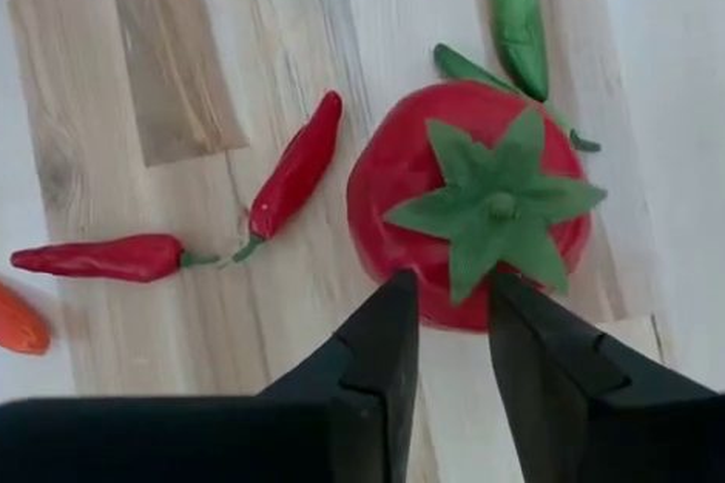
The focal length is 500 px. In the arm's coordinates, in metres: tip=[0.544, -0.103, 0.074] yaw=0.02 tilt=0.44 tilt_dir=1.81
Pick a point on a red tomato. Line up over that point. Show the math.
Red tomato: at (468, 206)
Where the gripper would land: (451, 292)
Error right in the image: about 0.003 m
Error up in the image: about 0.019 m
Image right, in the arm's axes = (cos(yaw), sin(yaw)) = (cos(0.02), sin(0.02)) = (1.000, 0.020)
Image up, in the arm's axes = (-sin(yaw), cos(yaw)) = (-0.020, 1.000)
Move = error right * image right + error up * image up = 0.003 * (1.000, 0.020) + 0.019 * (-0.020, 1.000) = (0.003, 0.019) m
Goal = tip + move = (0.544, -0.103) + (0.003, 0.019) = (0.547, -0.084) m
Length of the move = sqrt(0.003^2 + 0.019^2) = 0.019 m
Lined up to begin with (within 0.02 m)? 0.019 < 0.02, so yes
